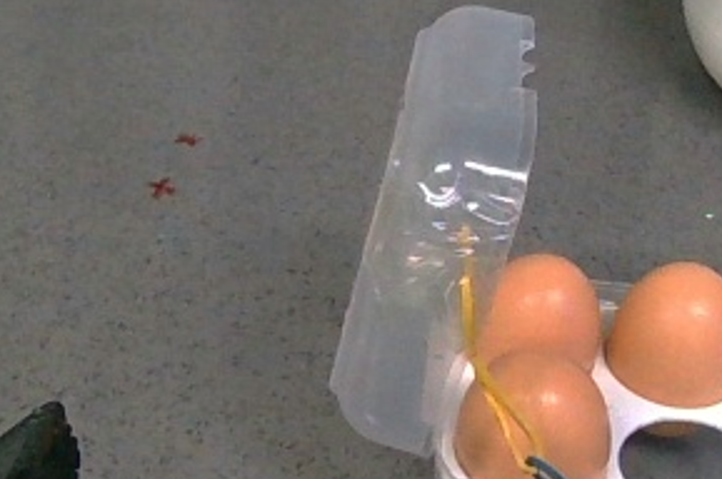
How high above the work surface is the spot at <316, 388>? 0.0 inches
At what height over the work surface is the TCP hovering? 6.2 inches
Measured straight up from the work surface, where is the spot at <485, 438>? 1.7 inches
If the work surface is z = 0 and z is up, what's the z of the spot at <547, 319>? 2.0 inches
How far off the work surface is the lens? 9.0 inches
